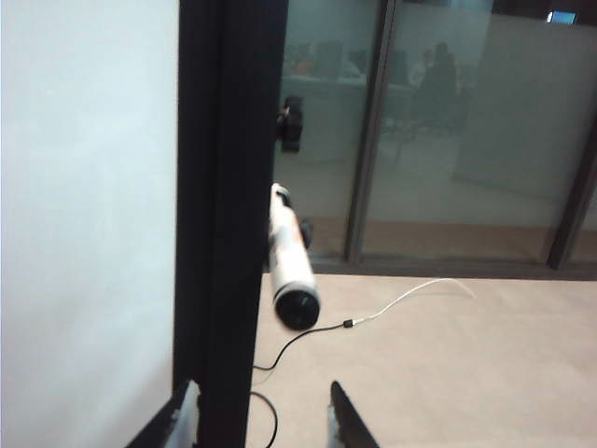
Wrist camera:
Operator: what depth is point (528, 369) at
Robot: Close to 5 feet.
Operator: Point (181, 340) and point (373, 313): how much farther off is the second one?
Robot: Roughly 5 feet.
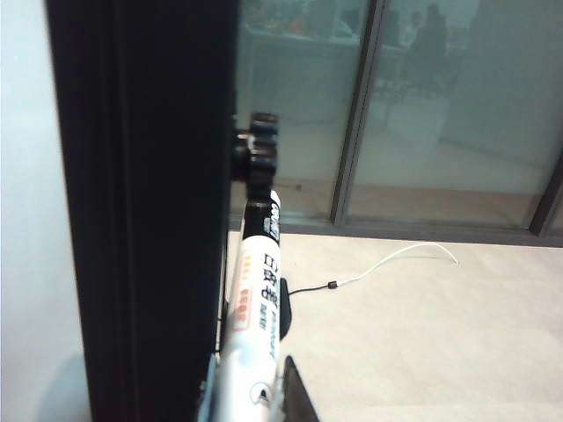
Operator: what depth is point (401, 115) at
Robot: Close to 5 feet.
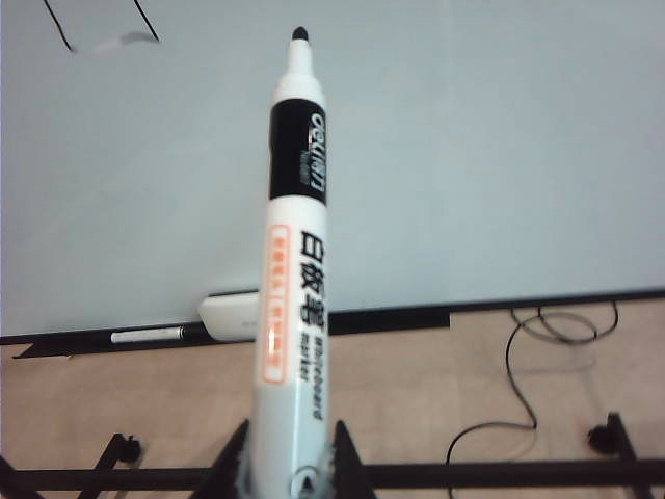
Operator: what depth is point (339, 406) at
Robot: Close to 4 feet.
